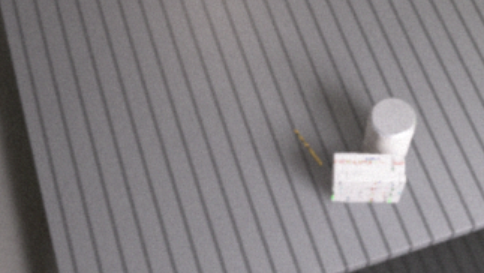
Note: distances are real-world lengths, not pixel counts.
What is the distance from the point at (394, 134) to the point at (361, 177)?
0.085 m

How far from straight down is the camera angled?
28 degrees

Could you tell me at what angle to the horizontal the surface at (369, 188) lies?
89 degrees

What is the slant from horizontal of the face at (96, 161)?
0 degrees

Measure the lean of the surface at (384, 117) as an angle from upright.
90 degrees

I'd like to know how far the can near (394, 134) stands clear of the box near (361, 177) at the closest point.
0.016 m

